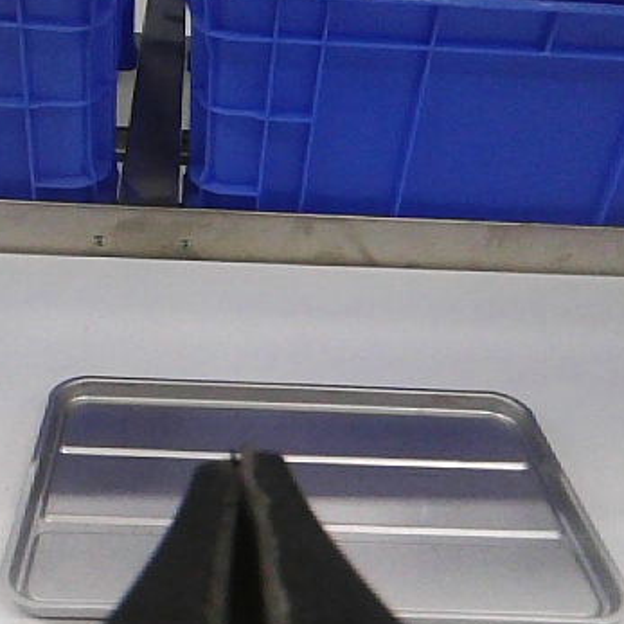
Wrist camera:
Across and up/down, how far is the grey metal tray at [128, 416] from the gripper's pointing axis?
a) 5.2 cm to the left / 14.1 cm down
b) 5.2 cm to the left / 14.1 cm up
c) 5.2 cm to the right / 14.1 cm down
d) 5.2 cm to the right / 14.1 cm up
a
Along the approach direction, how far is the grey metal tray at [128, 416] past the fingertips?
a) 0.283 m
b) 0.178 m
a
